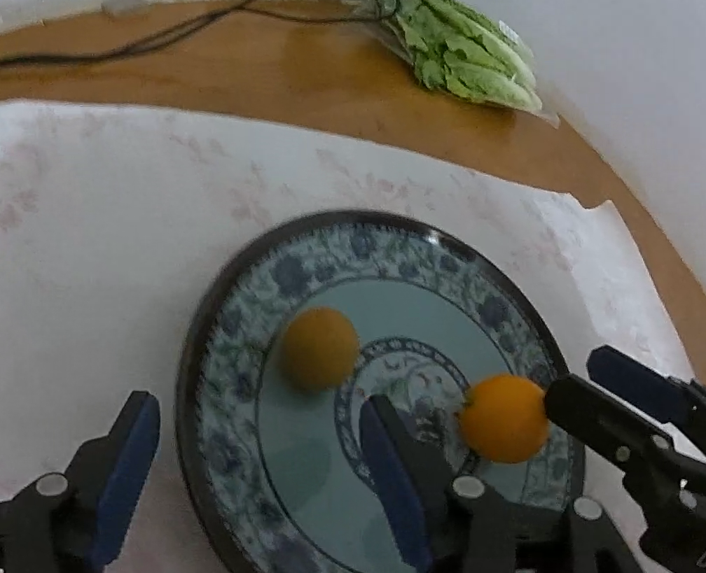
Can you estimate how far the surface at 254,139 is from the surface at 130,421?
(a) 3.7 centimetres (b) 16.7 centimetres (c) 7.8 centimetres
b
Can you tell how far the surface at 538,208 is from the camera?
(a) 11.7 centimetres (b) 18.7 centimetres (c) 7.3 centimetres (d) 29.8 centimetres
d
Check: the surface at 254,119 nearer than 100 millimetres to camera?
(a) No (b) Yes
a
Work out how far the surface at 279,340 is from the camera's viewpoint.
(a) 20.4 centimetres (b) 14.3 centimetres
b
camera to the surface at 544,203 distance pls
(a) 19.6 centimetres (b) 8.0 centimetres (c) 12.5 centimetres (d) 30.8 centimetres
d
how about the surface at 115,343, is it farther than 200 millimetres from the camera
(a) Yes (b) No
b
